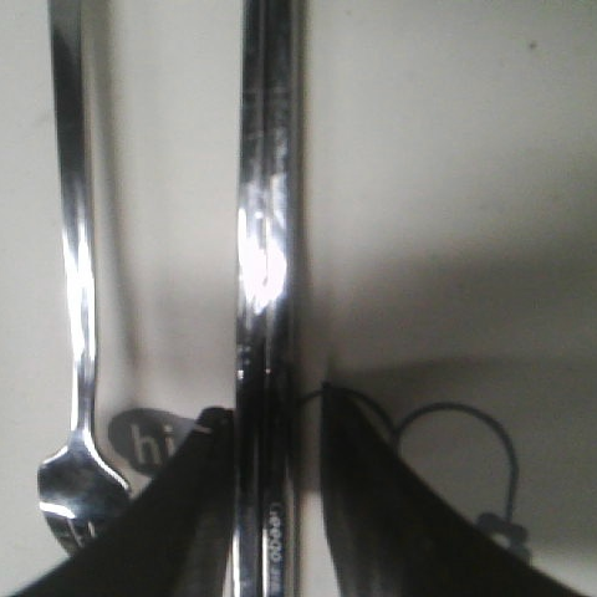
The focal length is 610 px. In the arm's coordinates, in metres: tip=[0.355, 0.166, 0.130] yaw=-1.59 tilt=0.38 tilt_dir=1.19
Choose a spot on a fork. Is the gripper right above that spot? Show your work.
Fork: at (83, 494)
Spot straight below the gripper: (300, 431)
Offset right in the image ≈ -0.046 m
Offset up in the image ≈ -0.016 m
Image right, in the arm's axes = (cos(yaw), sin(yaw)) = (cos(-1.59), sin(-1.59)) = (-0.019, -1.000)
Image up, in the arm's axes = (-sin(yaw), cos(yaw)) = (1.000, -0.019)
Move = offset right × image right + offset up × image up = -0.046 × (-0.019, -1.000) + (-0.016) × (1.000, -0.019) = (-0.015, 0.046) m
Target = tip + move = (0.355, 0.166) + (-0.015, 0.046) = (0.340, 0.212) m
Distance to move = √((-0.015)² + 0.046²) = 0.048 m
Lined up (within 0.02 m)? 0.048 ≥ 0.02, so no
